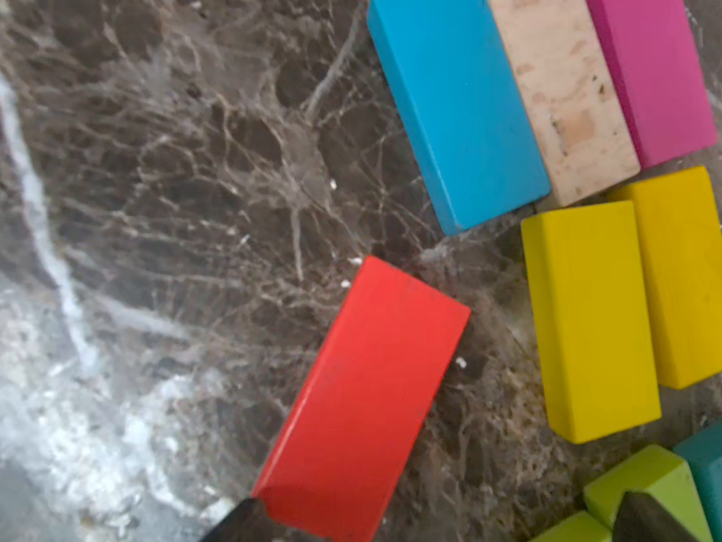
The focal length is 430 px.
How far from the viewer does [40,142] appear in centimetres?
11.6

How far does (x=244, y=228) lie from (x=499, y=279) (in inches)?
2.81

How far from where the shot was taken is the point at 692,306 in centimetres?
11.3

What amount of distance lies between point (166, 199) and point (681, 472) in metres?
0.16

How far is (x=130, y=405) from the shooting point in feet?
0.38

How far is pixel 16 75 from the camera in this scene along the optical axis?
0.12 metres

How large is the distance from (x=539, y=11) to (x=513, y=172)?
0.04m

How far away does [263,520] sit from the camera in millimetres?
99

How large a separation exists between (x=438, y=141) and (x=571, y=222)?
0.138ft

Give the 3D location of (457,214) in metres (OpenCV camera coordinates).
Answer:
(0.025, -0.014, 0.108)

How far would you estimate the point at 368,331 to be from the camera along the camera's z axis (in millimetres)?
104

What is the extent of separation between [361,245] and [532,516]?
0.298 ft

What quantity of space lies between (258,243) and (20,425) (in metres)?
0.06

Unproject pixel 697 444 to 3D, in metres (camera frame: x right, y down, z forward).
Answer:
(0.109, 0.053, 0.121)

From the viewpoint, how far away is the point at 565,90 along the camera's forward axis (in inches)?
4.38

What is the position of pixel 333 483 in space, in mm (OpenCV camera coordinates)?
(-5, 46, 103)

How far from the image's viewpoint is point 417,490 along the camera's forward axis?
0.12 m

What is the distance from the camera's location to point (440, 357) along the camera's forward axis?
4.16 inches
